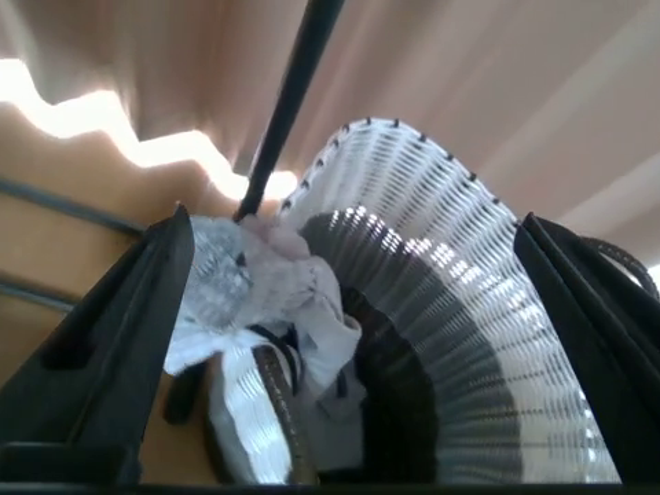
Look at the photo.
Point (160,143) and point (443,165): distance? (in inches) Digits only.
22.6
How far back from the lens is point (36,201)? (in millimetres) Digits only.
719
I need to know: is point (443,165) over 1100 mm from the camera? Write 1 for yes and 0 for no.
0
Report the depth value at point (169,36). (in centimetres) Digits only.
66.6
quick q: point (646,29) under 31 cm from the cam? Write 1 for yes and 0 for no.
0
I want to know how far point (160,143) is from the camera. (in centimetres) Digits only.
84.3
